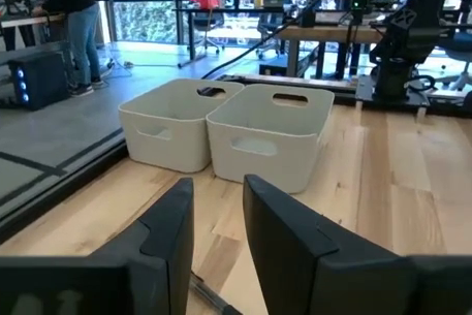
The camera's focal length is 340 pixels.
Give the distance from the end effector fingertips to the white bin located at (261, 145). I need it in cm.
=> approximately 30.9 cm
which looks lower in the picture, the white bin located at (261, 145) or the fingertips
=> the fingertips
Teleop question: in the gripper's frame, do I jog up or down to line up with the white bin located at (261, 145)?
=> down
